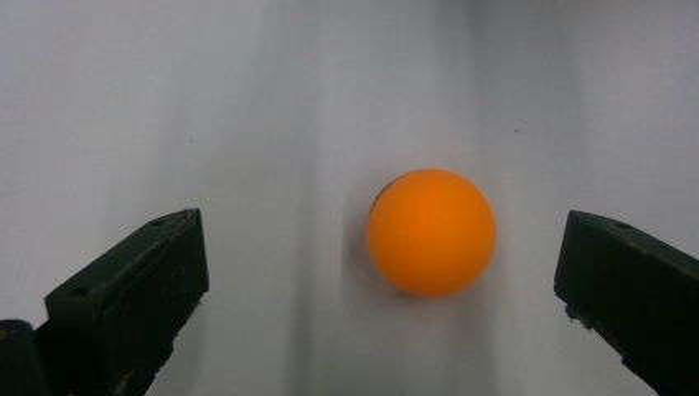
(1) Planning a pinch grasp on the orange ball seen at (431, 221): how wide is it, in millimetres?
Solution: 38
